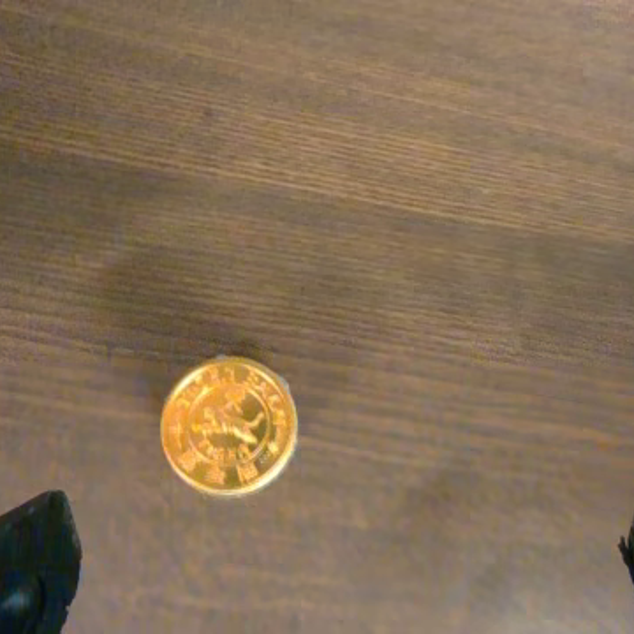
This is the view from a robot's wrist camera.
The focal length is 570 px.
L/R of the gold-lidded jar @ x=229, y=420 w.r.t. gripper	Left.
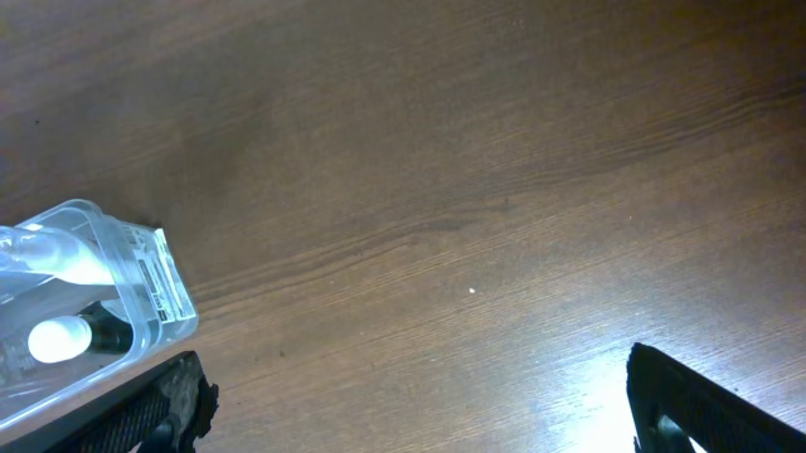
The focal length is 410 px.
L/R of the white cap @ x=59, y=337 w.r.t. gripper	Left.
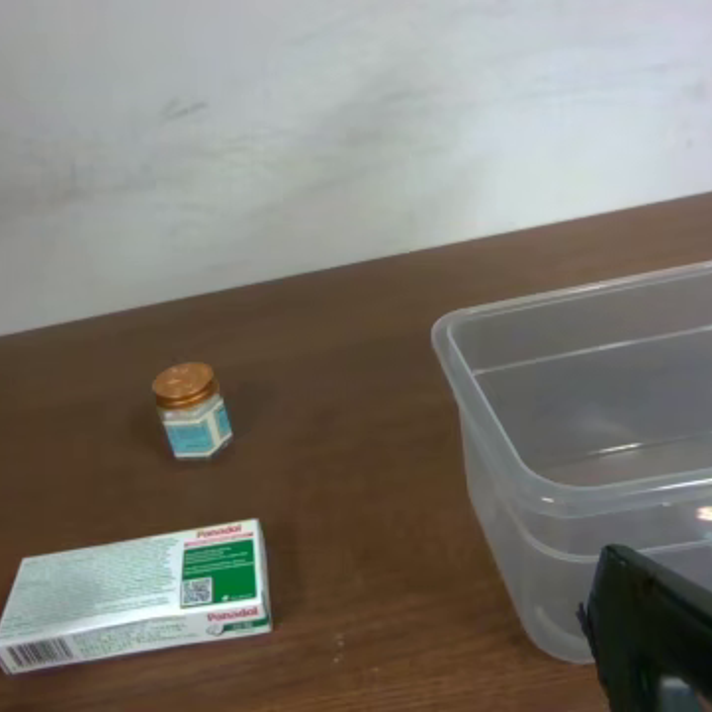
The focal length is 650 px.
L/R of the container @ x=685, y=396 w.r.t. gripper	Right.
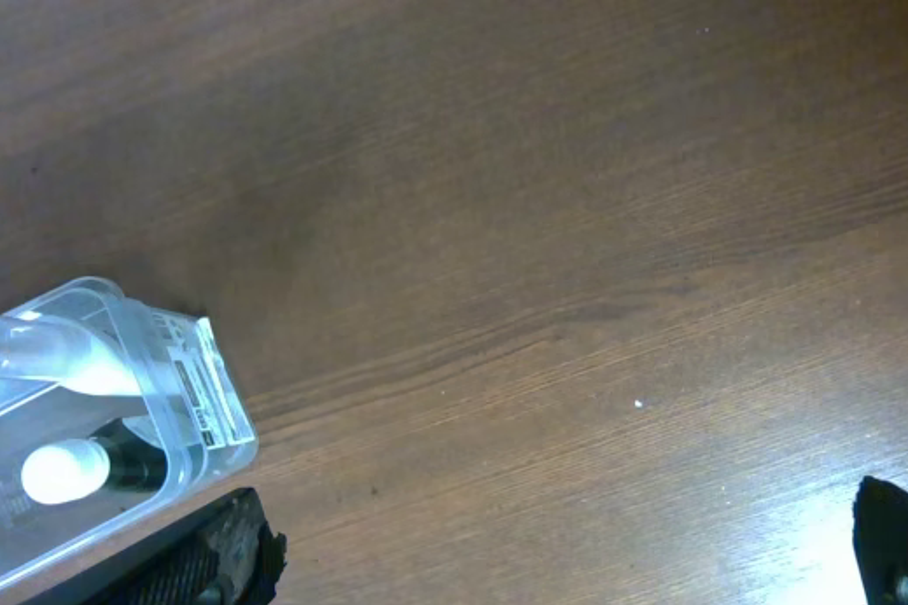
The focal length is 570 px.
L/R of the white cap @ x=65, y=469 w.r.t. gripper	Left.
